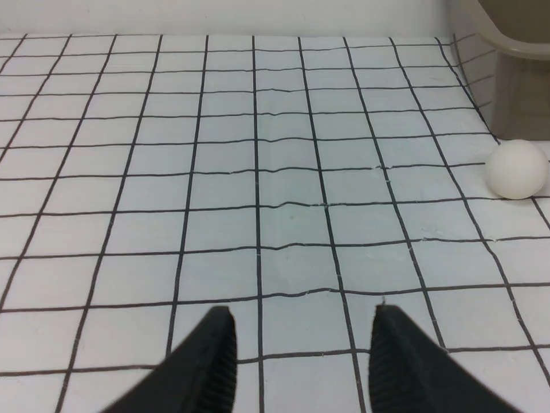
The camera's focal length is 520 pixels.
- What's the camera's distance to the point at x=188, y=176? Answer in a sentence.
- From the lens, the point at x=188, y=176 is about 0.384 metres away.
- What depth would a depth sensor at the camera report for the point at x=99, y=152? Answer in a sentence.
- In this image, the depth of the point at x=99, y=152 is roughly 0.409 metres.
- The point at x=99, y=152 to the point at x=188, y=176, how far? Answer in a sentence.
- From the point at x=99, y=152 to the point at x=188, y=176 it is 0.079 metres.
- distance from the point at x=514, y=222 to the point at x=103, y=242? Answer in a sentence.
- A straight line from the point at x=514, y=222 to the point at x=103, y=242 would be 0.269 metres long.
